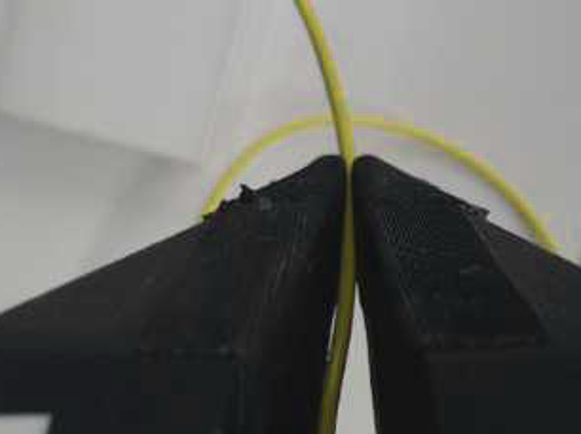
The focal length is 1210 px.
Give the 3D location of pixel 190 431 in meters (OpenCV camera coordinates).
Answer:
(-0.006, 0.012, 0.070)

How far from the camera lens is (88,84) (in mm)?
249

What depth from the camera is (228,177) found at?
0.873 ft

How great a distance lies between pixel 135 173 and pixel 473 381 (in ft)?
0.644

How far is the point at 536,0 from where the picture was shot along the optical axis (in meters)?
0.275

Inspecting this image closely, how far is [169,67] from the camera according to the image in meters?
0.250

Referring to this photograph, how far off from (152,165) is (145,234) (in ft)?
0.049

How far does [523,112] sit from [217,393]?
0.211 meters

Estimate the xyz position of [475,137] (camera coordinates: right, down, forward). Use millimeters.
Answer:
(42, -18, 272)

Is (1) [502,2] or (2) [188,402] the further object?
(1) [502,2]

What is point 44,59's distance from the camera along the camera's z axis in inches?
9.78

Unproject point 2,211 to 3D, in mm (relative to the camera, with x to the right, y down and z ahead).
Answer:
(-62, -1, 262)

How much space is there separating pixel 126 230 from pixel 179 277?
0.556 ft

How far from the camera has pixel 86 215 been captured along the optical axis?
264mm

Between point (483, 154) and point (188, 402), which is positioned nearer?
point (188, 402)

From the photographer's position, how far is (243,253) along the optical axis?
0.346 ft

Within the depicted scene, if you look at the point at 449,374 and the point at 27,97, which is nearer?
the point at 449,374

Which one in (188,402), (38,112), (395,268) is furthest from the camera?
(38,112)

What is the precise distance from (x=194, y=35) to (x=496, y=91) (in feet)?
0.233

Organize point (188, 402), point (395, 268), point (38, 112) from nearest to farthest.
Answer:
point (188, 402) → point (395, 268) → point (38, 112)

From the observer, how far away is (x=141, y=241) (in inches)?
10.41

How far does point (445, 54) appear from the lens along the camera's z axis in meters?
0.272

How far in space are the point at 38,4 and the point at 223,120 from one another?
4.7cm
